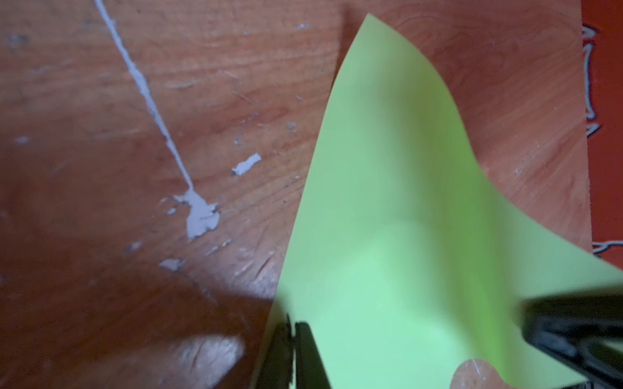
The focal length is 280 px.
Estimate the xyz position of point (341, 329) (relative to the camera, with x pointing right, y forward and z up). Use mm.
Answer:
(11, 112, -49)

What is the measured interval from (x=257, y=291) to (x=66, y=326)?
49 millimetres

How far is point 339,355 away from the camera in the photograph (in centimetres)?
11.3

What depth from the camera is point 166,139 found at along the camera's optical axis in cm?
7.0

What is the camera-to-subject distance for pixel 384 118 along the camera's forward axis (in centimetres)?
12.0

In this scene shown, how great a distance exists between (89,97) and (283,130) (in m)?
0.05

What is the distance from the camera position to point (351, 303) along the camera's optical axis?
11.4 centimetres

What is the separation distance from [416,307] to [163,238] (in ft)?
0.37

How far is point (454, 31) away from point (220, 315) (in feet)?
0.62

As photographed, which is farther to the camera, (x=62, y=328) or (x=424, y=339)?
(x=424, y=339)

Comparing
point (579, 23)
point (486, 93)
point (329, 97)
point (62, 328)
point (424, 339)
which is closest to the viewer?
point (62, 328)

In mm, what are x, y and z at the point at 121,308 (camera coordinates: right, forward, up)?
(-47, 65, -26)

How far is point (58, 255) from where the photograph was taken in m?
0.06

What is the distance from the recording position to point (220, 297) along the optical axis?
82mm

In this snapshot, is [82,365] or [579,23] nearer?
[82,365]

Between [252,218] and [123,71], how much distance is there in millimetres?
51

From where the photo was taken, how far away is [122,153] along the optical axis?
0.06 metres

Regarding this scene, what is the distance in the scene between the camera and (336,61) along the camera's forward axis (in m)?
0.11

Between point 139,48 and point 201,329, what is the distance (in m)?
0.07

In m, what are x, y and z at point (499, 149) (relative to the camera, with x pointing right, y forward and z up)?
(0.141, 0.223, 0.033)

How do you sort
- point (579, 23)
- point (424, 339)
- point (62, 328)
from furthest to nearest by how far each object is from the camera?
point (579, 23)
point (424, 339)
point (62, 328)

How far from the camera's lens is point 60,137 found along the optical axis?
55 millimetres

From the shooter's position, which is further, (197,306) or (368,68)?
(368,68)
